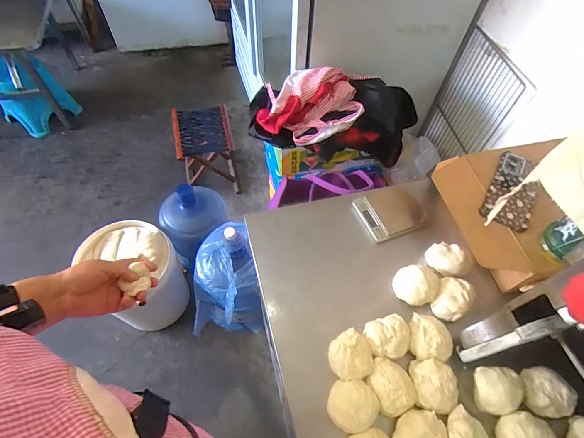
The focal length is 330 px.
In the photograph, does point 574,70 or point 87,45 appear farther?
point 87,45

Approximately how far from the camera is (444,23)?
1.025 meters

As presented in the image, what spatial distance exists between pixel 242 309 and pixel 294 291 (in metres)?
0.596

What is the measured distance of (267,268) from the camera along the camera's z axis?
0.610 meters

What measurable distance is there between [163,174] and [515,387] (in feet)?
5.482

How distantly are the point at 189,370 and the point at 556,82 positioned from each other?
1.447 m

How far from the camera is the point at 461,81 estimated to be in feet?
3.591

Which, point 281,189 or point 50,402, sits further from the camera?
point 281,189

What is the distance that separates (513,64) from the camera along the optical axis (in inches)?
37.76

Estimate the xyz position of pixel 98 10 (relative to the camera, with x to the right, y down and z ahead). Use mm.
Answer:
(-1044, -1122, 1888)

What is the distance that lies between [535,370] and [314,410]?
1.126 feet

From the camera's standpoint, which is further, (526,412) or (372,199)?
(372,199)

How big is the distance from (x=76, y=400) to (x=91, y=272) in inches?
9.61

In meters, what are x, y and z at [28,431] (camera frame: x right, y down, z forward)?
(-0.168, 0.136, 0.210)

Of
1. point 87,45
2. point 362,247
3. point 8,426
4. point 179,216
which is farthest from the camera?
point 87,45

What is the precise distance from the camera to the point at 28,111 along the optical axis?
1664 millimetres

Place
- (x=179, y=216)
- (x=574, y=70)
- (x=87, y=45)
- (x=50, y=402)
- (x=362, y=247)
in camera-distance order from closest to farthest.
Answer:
(x=50, y=402) < (x=362, y=247) < (x=574, y=70) < (x=179, y=216) < (x=87, y=45)

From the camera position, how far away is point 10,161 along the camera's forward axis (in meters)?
1.692

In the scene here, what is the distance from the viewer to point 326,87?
88.5 cm

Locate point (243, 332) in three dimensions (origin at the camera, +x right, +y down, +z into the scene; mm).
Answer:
(-187, 442, 1271)

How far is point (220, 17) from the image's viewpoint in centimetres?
199.3

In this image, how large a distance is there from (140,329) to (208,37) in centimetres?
177.0

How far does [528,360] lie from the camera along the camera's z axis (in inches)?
20.22
